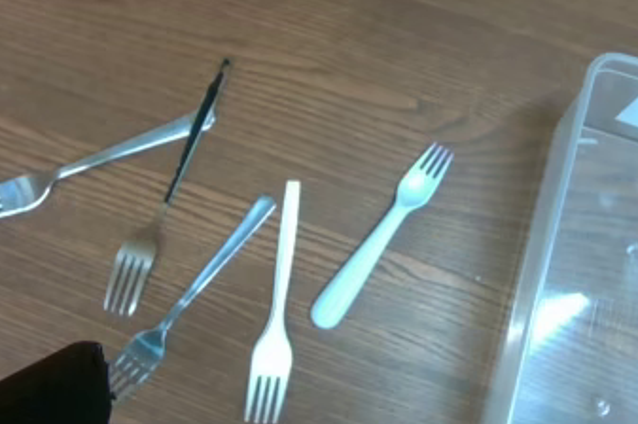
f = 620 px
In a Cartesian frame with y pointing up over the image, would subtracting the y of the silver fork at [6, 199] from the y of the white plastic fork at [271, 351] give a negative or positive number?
negative

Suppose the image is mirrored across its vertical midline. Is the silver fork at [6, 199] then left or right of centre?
right

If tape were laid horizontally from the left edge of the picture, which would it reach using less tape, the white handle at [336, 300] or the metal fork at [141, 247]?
the metal fork

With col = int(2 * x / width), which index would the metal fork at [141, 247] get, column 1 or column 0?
column 0

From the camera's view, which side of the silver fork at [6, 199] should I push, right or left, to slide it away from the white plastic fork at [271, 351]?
right

